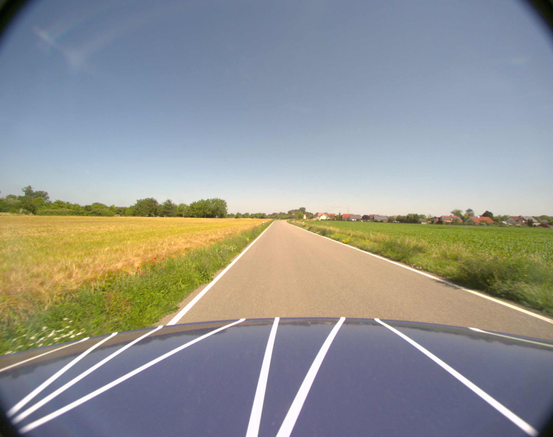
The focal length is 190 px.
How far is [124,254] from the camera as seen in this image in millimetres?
7612

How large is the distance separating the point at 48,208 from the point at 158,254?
101m

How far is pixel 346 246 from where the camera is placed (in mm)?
11129

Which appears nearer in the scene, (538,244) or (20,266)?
(20,266)

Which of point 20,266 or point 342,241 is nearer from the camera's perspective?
point 20,266

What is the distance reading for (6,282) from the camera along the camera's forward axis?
427 centimetres

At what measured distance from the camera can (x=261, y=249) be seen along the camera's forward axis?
10.5m

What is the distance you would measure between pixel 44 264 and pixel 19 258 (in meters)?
2.64

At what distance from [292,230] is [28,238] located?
22.1m

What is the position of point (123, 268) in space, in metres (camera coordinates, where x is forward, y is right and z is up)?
(5.35, -4.23, -1.32)

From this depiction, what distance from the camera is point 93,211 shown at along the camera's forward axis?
7251cm

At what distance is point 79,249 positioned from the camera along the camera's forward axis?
9.49 metres

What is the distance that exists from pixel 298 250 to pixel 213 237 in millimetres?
6178

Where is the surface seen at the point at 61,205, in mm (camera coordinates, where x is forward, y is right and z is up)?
(75813, -84224, 5963)

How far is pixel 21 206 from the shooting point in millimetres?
70968

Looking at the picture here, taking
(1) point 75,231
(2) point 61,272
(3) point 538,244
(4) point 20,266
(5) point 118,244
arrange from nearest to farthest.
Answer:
(2) point 61,272 < (4) point 20,266 < (5) point 118,244 < (1) point 75,231 < (3) point 538,244

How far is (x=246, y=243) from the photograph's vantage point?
11508 millimetres

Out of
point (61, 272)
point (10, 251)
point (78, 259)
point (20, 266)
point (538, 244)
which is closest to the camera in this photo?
point (61, 272)

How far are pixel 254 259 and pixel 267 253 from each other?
1362 millimetres

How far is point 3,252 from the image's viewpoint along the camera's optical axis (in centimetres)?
809

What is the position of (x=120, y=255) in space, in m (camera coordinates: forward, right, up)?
(7.39, -6.00, -1.31)

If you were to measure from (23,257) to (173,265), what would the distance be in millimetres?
6789

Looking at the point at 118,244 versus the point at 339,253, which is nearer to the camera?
the point at 339,253
